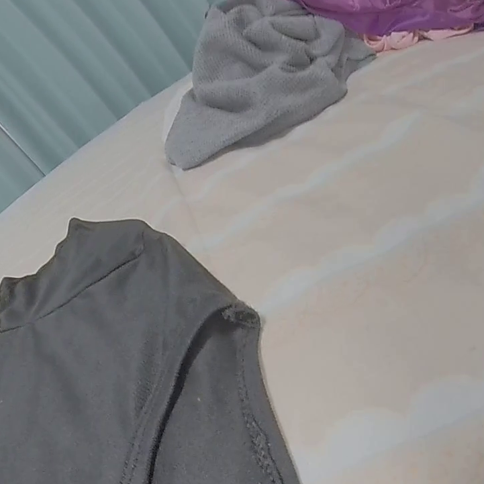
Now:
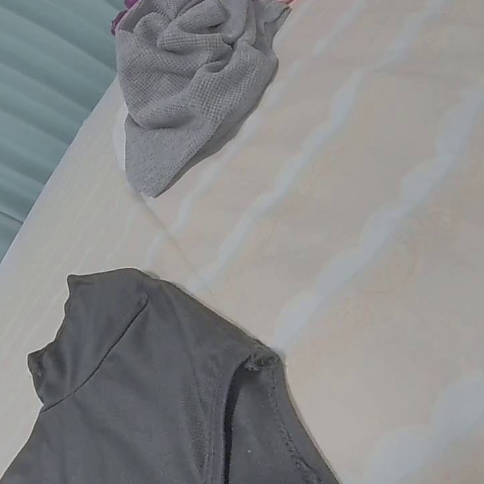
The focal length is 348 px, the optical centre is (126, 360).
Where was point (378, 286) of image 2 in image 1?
[380, 278]
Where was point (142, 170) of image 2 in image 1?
[183, 141]
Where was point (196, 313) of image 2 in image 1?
[187, 265]
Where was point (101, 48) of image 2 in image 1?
[183, 41]
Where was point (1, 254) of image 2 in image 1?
[13, 199]
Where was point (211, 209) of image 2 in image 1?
[236, 188]
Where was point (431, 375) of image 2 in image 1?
[415, 366]
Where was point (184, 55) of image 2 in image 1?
[264, 51]
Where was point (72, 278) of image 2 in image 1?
[74, 222]
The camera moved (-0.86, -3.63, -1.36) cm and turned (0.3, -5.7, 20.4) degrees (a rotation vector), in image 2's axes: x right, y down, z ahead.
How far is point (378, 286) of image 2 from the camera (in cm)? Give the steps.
In image 1: (380, 278)
Lens distortion: too large to triangulate
Depth ≈ 12.1 cm
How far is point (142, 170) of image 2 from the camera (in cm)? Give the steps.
In image 1: (183, 141)
Lens distortion: too large to triangulate
Depth ≈ 31.2 cm
